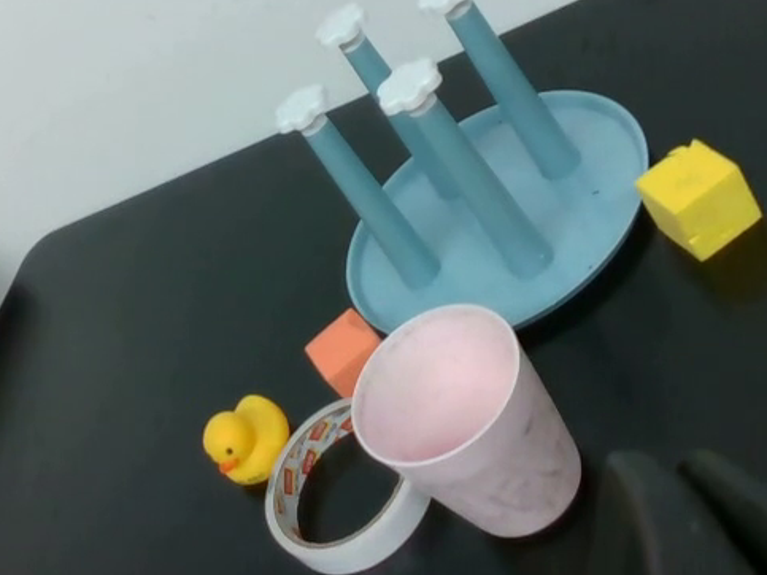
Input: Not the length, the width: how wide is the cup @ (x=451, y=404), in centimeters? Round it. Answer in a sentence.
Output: Measured across, the cup @ (x=451, y=404) comes to 6 centimeters.
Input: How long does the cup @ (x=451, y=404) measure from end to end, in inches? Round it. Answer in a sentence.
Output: In the real world, the longest dimension of the cup @ (x=451, y=404) is about 3 inches.
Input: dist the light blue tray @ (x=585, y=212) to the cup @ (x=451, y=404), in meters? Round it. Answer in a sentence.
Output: The distance separating the light blue tray @ (x=585, y=212) and the cup @ (x=451, y=404) is roughly 0.12 meters.
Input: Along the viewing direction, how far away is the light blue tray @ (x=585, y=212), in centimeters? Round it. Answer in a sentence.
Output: The light blue tray @ (x=585, y=212) lies at roughly 42 centimeters from the camera.
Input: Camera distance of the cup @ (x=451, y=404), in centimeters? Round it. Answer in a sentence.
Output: Relative to the camera, the cup @ (x=451, y=404) sits at a depth of 36 centimeters.
